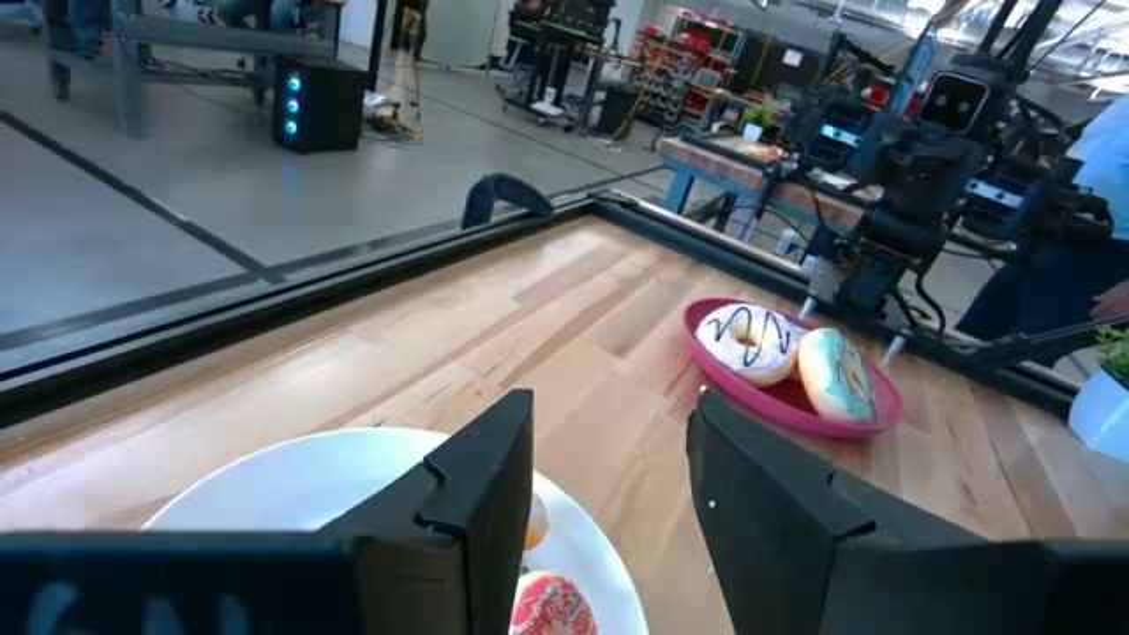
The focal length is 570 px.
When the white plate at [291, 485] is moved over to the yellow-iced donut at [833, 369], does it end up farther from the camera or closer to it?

farther

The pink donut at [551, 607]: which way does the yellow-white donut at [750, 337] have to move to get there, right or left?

left

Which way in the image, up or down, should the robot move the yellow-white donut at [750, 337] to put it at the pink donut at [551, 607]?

down

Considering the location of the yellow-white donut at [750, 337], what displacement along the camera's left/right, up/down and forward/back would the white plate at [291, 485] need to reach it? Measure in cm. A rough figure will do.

right by 28 centimetres, up by 6 centimetres, forward by 21 centimetres

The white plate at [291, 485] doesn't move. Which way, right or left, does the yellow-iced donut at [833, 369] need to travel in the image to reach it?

left

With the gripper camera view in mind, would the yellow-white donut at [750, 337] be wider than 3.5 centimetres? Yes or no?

yes

